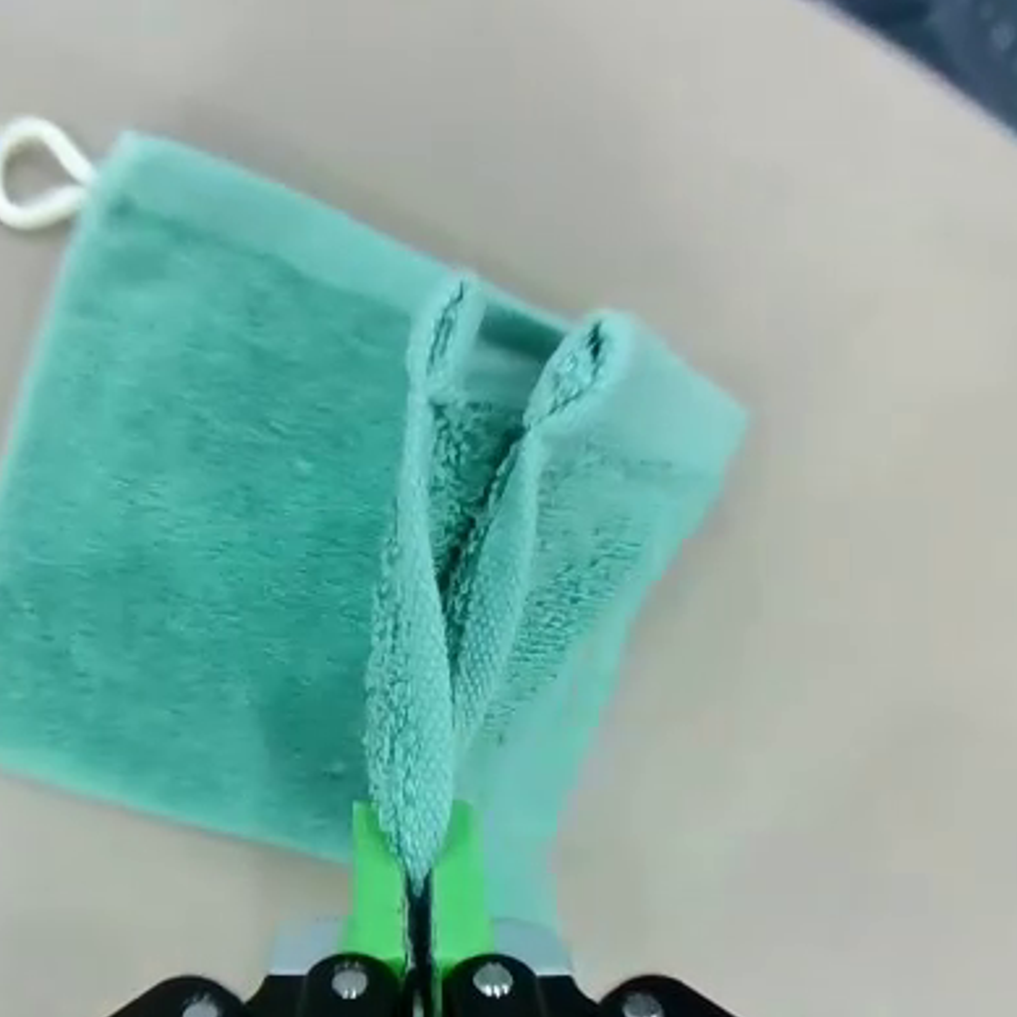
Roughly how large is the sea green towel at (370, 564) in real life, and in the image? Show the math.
Physical size ≈ 18.5 cm
Edges: (15, 426), (616, 660)
Apparent size = √((616 - 15)² + (660 - 426)²) = 645 px
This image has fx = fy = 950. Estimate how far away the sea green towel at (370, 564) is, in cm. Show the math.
Distance from the camera = focal length × physical size / apparent size = 950 × 18.5 / 645 = 27.2 cm
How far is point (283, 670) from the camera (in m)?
0.263
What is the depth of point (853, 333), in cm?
30.0
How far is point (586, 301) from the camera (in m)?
0.272
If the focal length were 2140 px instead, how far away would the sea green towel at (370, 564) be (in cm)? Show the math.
Distance from the camera = focal length × physical size / apparent size = 2140 × 18.5 / 645 = 61.4 cm
